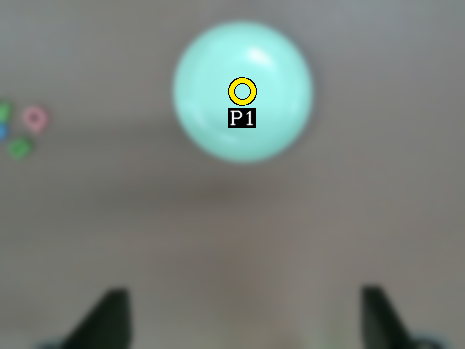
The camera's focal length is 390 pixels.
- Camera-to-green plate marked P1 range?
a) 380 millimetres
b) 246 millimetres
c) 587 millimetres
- c
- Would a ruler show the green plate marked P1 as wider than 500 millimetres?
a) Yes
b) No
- b
